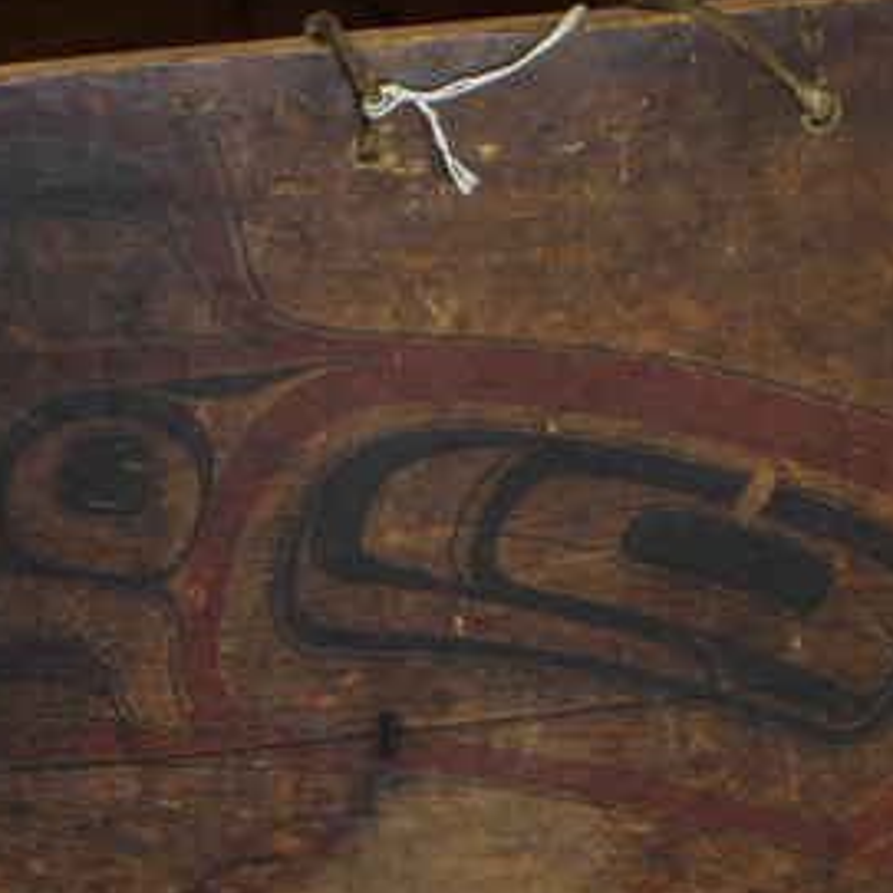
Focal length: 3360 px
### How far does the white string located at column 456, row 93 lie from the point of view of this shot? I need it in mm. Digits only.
999

